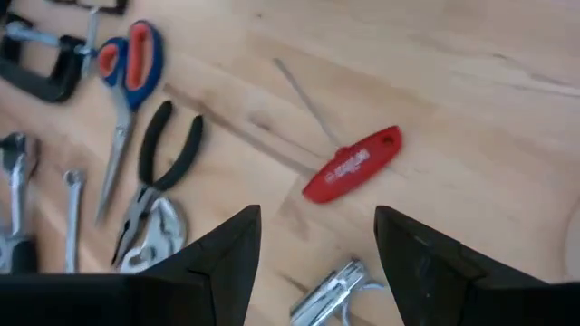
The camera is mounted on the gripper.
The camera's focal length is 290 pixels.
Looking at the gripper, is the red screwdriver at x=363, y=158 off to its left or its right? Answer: right
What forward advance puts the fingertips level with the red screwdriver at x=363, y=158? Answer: 8.5 centimeters
